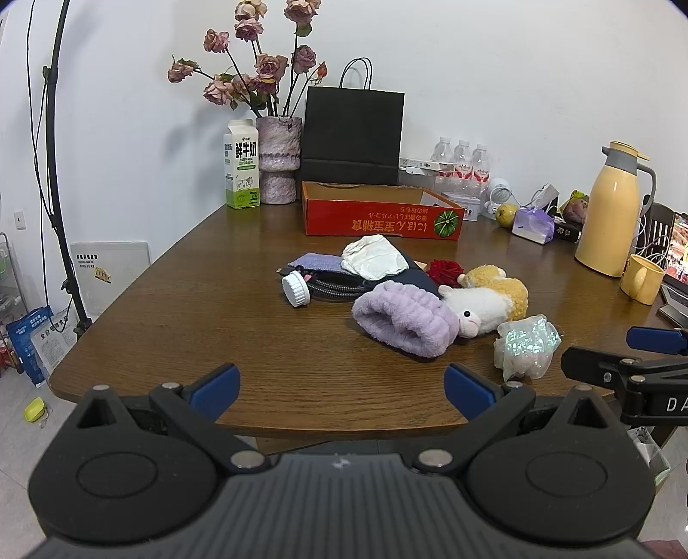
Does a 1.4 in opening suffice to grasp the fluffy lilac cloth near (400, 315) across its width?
No
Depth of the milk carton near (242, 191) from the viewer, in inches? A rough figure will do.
30
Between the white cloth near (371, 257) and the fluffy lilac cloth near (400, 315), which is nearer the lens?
fluffy lilac cloth
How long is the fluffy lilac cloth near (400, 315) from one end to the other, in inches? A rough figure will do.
4
